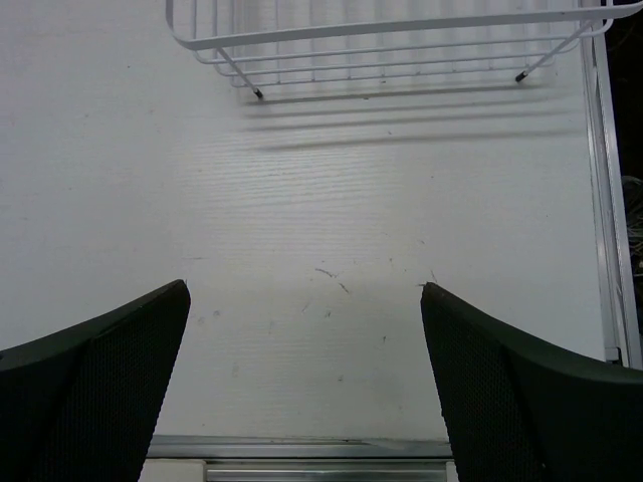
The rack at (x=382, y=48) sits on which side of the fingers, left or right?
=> Right.
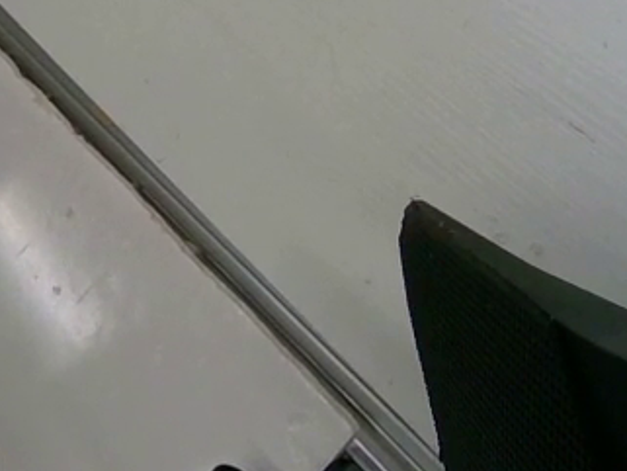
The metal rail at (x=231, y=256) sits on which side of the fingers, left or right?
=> Right.
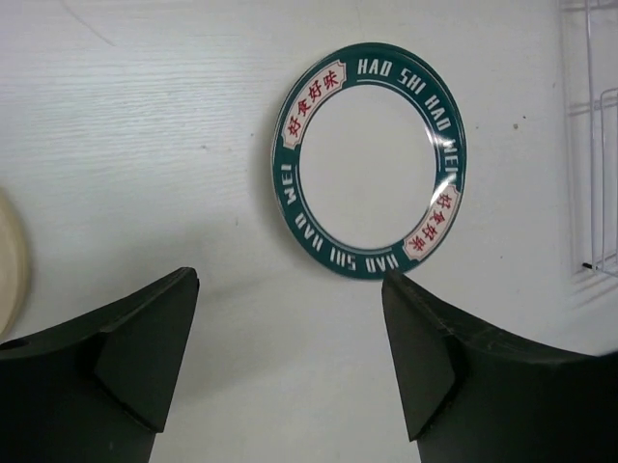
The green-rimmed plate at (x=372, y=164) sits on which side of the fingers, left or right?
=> Right.
